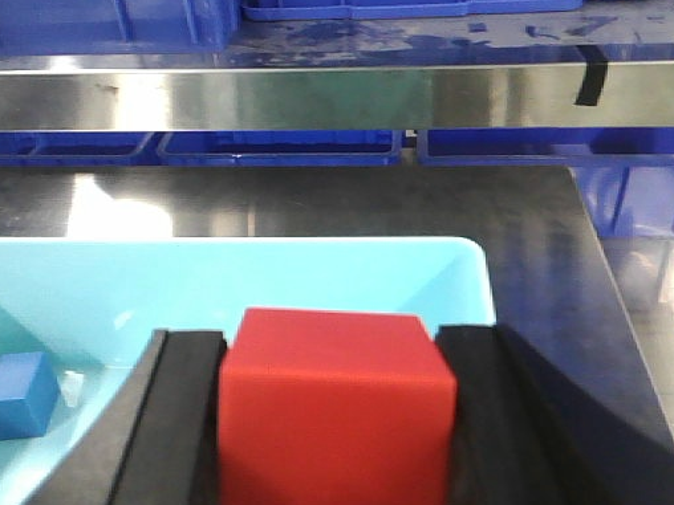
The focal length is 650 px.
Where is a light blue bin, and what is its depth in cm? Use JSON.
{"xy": [462, 268], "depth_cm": 36.2}
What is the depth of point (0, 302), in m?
0.405
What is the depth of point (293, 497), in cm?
9.6
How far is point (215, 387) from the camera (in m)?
0.095
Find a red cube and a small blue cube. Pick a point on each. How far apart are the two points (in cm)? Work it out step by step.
Red cube: at (335, 407), depth ~ 9.3 cm
Small blue cube: at (13, 395), depth ~ 36.7 cm
Difference across the image ~ 19.5 cm
Depth difference = 36.7 - 9.3 = 27.4 cm
Distance = sqrt(difference across the image**2 + depth difference**2) = sqrt(19.5**2 + 27.4**2) = 33.6 cm
